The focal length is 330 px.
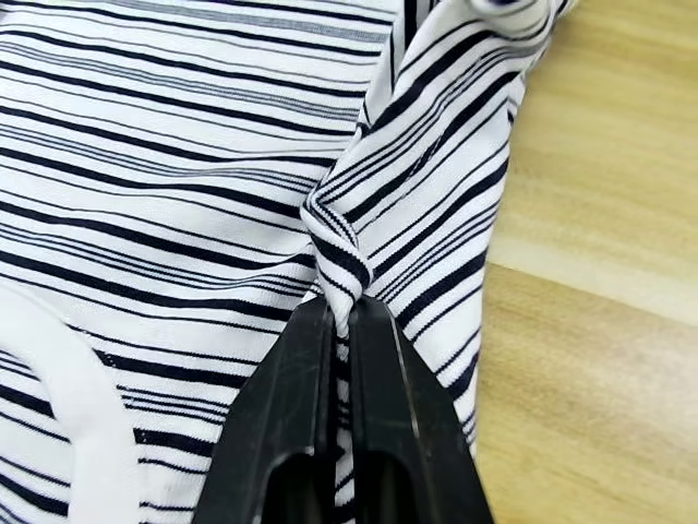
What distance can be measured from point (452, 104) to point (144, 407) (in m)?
0.13

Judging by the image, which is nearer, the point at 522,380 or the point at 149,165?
the point at 522,380

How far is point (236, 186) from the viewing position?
0.11 meters

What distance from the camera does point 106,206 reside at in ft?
0.38

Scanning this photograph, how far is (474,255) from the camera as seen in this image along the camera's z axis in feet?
0.33

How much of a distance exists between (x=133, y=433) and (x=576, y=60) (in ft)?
0.65

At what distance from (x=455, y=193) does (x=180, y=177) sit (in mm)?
96

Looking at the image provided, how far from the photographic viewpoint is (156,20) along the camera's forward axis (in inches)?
5.83

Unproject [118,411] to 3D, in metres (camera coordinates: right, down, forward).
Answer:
(-0.064, 0.036, 0.091)

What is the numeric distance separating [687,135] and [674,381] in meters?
0.09

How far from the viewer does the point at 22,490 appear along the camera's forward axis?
0.09m

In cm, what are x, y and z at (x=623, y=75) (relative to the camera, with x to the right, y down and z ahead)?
(10.6, -7.9, 12.6)

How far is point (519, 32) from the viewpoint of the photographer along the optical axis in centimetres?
11.3

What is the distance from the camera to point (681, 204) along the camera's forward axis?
11.0 cm

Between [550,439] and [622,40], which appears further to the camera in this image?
[622,40]

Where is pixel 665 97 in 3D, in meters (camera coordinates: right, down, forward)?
(0.120, -0.069, 0.123)

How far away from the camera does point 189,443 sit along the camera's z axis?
0.284 feet

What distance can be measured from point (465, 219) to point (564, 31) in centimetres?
10.0

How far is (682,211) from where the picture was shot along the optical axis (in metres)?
0.11

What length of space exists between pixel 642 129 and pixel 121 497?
0.20 meters
